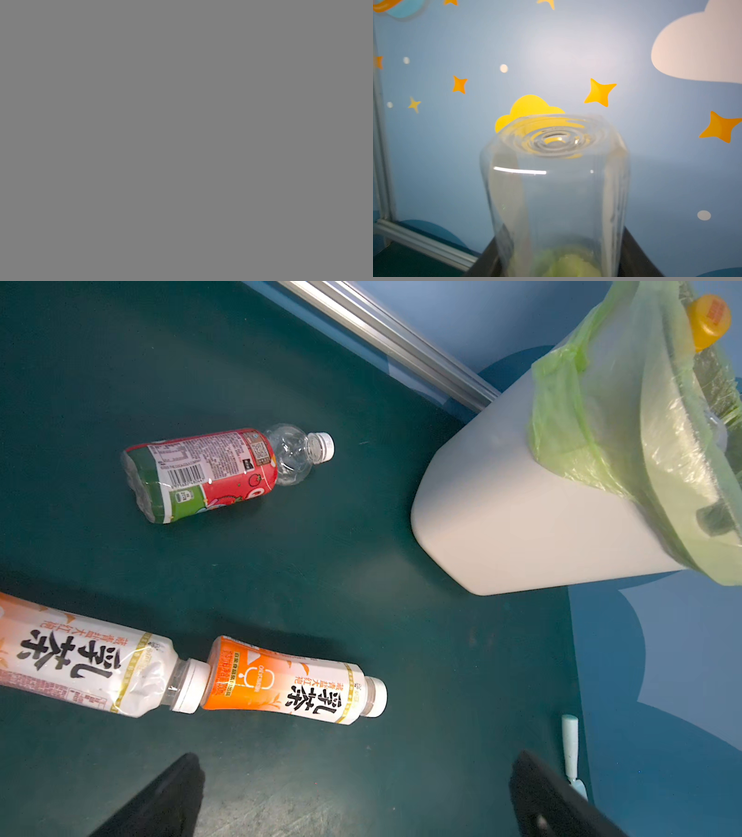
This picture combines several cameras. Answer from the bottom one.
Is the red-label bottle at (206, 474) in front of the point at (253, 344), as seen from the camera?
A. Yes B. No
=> A
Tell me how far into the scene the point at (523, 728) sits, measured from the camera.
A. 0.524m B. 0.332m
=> A
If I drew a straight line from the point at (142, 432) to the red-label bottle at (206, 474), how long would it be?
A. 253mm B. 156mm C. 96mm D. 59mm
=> C
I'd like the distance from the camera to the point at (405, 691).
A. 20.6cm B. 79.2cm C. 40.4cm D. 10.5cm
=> C
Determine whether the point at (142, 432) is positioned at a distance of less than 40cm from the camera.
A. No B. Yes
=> B
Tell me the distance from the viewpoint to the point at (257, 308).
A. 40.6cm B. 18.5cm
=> A
